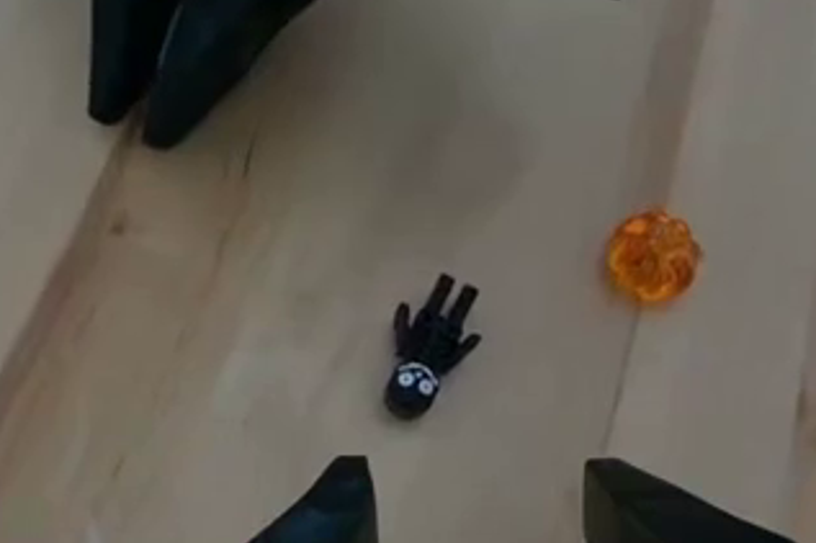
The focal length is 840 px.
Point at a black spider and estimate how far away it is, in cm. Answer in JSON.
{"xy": [433, 343], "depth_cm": 19.8}
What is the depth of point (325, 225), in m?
0.21
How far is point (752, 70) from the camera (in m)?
0.25
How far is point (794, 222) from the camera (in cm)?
23.3
